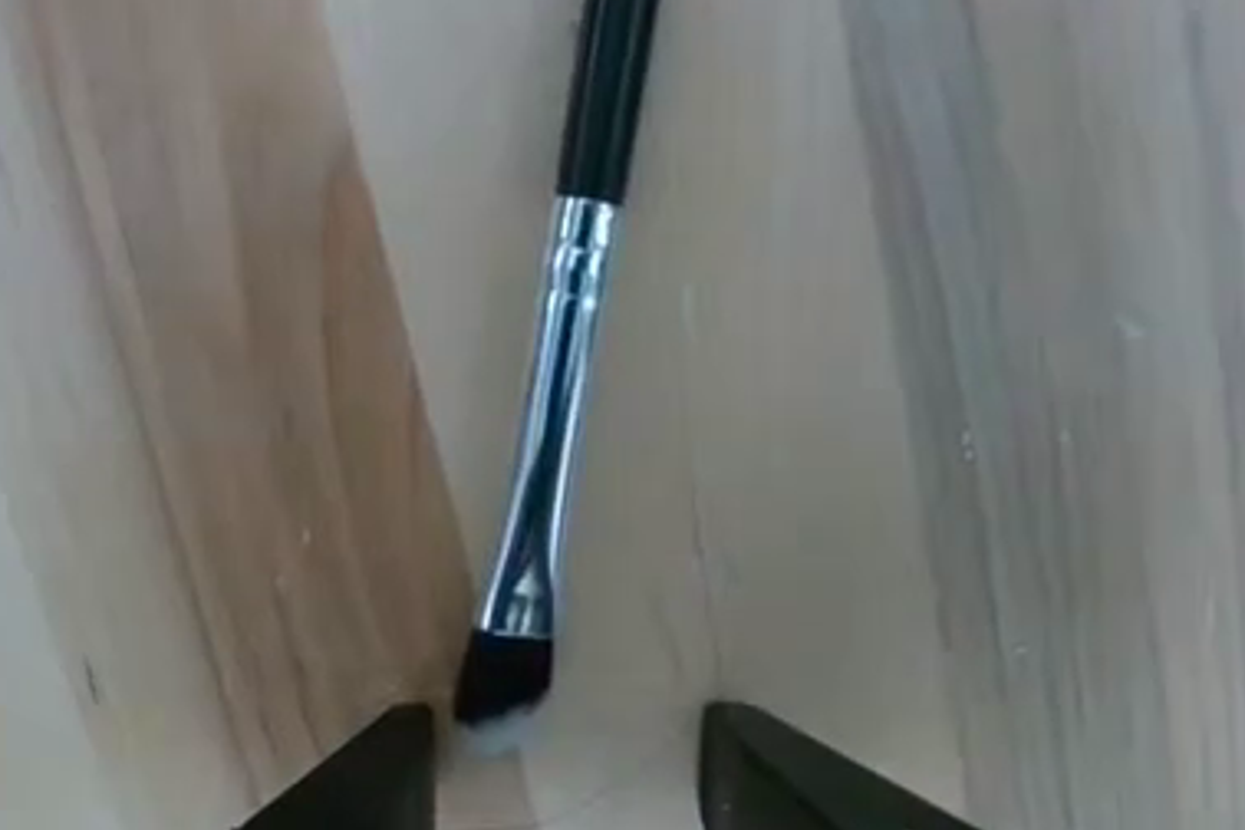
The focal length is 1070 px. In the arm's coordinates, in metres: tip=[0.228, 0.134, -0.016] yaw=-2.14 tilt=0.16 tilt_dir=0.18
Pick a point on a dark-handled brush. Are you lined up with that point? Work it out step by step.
Dark-handled brush: pixel (505, 673)
Spot straight below the gripper: (586, 756)
Gap right in the image ~ -0.008 m
Gap up in the image ~ 0.009 m
Image right, in the arm's axes = (cos(yaw), sin(yaw)) = (cos(-2.14), sin(-2.14)) = (-0.539, -0.842)
Image up, in the arm's axes = (-sin(yaw), cos(yaw)) = (0.842, -0.539)
Move = gap right * image right + gap up * image up = -0.008 * (-0.539, -0.842) + 0.009 * (0.842, -0.539) = (0.012, 0.002) m
Target = tip + move = (0.228, 0.134) + (0.012, 0.002) = (0.240, 0.136) m
Length of the move = sqrt(0.012**2 + 0.002**2) = 0.012 m
Lined up (within 0.02 m)? 0.012 < 0.02, so yes
